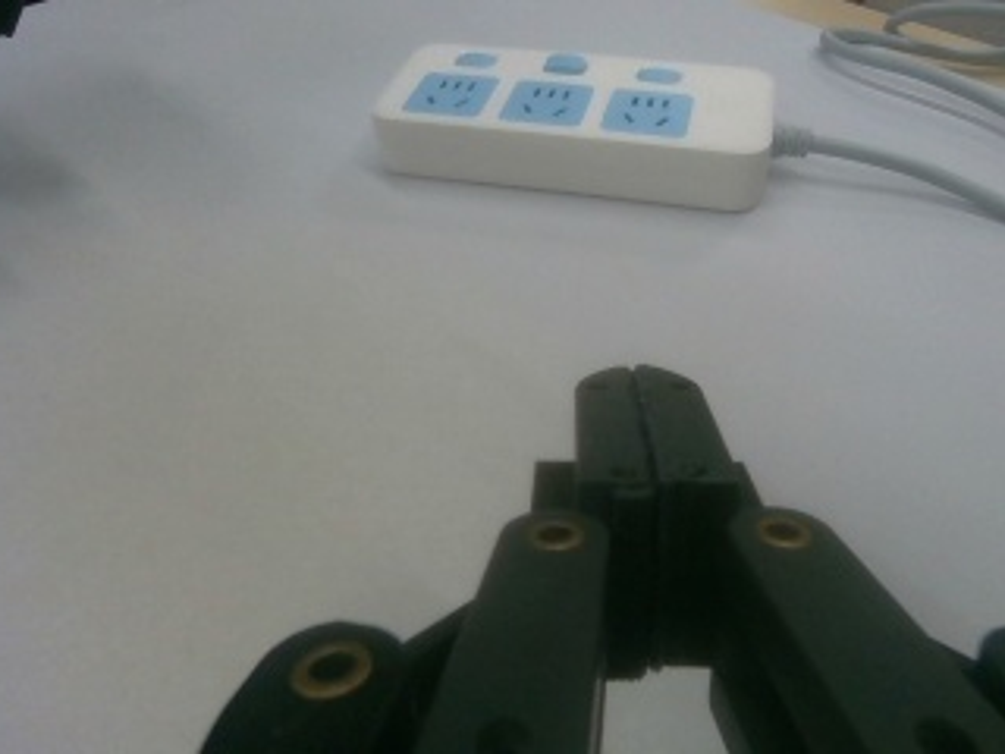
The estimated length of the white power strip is 16.1cm.
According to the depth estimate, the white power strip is 27.7cm from the camera.
